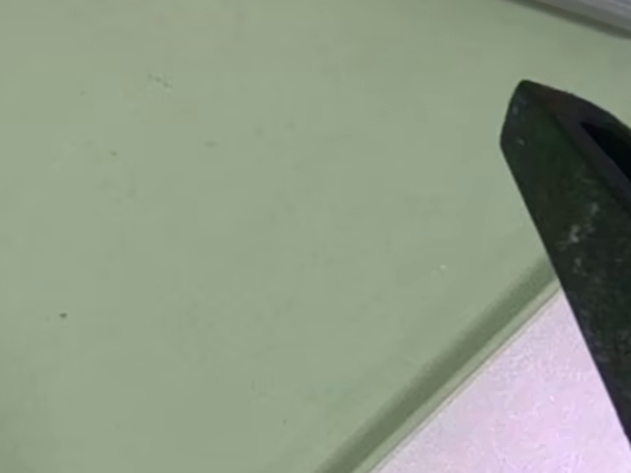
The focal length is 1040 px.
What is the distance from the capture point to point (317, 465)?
0.298m

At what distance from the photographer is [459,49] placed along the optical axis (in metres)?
0.339

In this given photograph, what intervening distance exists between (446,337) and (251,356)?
0.054 m

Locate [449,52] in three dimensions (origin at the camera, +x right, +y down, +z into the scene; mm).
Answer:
(39, -57, 338)

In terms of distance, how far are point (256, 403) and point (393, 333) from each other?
1.71 inches

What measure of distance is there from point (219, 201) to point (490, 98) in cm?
8.8

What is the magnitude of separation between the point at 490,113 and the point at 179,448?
137 millimetres

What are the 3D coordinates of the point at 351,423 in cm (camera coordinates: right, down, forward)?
(0.8, 5.1, 30.2)

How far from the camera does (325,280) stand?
1.026 feet

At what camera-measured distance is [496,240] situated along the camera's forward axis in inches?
12.70

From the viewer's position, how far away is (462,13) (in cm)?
34.3

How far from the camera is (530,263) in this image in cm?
32.2

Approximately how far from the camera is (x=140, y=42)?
326mm

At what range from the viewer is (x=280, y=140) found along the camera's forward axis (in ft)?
1.057

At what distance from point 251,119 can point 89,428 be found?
0.105 meters

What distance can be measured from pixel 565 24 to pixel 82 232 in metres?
0.163

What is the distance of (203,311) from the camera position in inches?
12.00

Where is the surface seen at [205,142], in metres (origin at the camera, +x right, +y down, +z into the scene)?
(-0.034, -0.029, 0.319)
